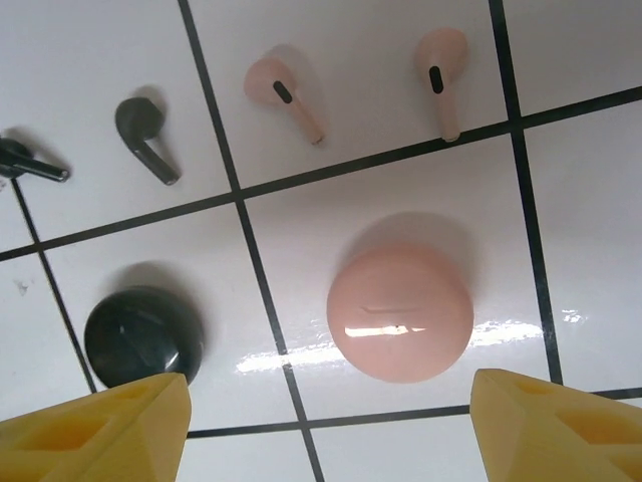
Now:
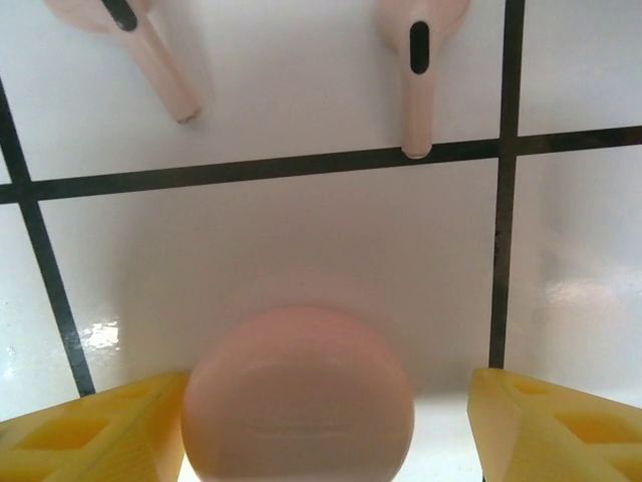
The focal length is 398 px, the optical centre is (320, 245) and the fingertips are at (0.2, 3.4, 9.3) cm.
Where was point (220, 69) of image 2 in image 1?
[332, 111]
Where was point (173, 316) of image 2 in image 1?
[320, 263]
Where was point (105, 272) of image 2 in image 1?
[281, 239]
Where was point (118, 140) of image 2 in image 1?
[283, 159]
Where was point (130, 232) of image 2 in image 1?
[293, 211]
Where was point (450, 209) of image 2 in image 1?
[483, 170]
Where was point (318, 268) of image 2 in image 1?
[403, 220]
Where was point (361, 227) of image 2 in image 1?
[426, 190]
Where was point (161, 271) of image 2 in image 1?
[311, 233]
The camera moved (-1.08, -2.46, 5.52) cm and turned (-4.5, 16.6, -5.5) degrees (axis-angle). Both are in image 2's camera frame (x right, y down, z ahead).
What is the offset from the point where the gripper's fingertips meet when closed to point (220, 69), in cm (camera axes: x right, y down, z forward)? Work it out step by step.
Same point in image 1: (332, 111)
Lens distortion: small
Without the rotation = (332, 111) rotated by (4.5, -16.6, 5.5) degrees = (228, 67)
Disparity in x = 228 - 220 = 8 px, too small to triangulate
Estimated depth ≈ 7.5 cm
Right of the camera = (x - centre x) × depth / focal length = (220 - 320) × 7.5 / 398 = -1.9 cm
Down from the camera = (y - centre y) × depth / focal length = (69 - 245) × 7.5 / 398 = -3.3 cm
From the fingertips = (right, down, depth) - fingertips = (-1.9, -3.3, 7.5) - (0.2, 3.4, 9.3) = (-2.1, -6.7, -1.8) cm
Between the fingers? no
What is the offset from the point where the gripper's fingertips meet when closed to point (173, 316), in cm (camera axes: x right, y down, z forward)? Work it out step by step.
Same point in image 1: (320, 263)
Lens distortion: small
Without the rotation = (320, 263) rotated by (4.5, -16.6, 5.5) degrees = (201, 226)
Disparity in y = 226 - 316 = -90 px
Pixels from centre = 226 - 245 = -19 px
Depth = (focal length × move down - pixels from centre × move ahead) / disparity = (398 × (-2.46) - (-19) × 5.52) / (-90) = (-979.08 - (-104.88)) / (-90) = -874.2 / (-90) = 9.7 cm
Right of the camera = (x - centre x) × depth / focal length = (173 - 320) × 9.7 / 398 = -3.6 cm
Down from the camera = (y - centre y) × depth / focal length = (316 - 245) × 9.7 / 398 = 1.7 cm
From the fingertips = (right, down, depth) - fingertips = (-3.6, 1.7, 9.7) - (0.2, 3.4, 9.3) = (-3.8, -1.7, 0.4) cm
Between the fingers? maybe
